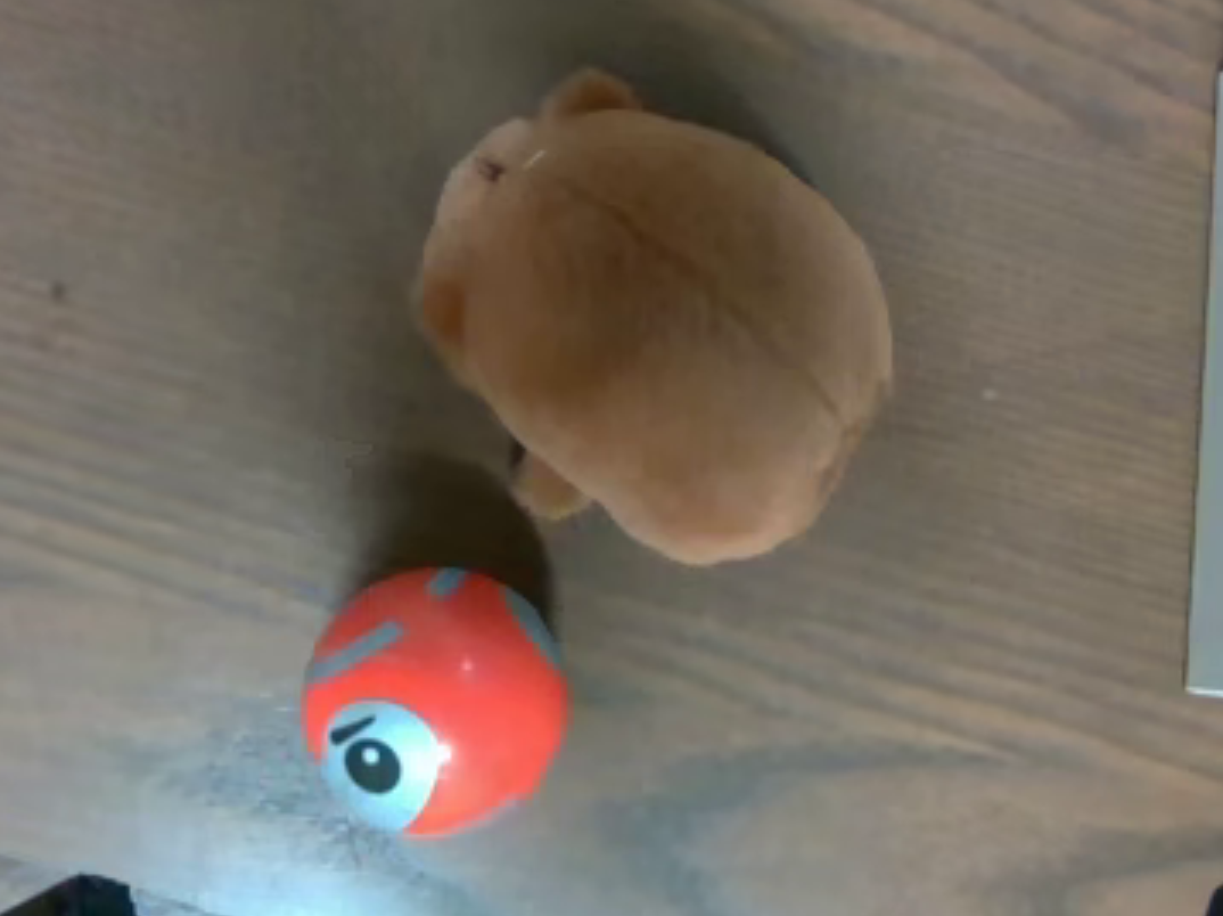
(1) If a cloth is pulled across the picture starting from the left edge, which gets covered first: the orange ball or the brown plush toy?
Solution: the orange ball
(2) Want the eye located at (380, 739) farther from the image centre? Push it from which side, right or left?
Solution: right
(3) Approaching the brown plush toy to sweep it over to the orange ball: come at it from the left or right, in camera terms?
Solution: right
(4) Turn the image a quarter turn anticlockwise: which of the orange ball or the brown plush toy is then nearer the left-hand edge?
Solution: the brown plush toy
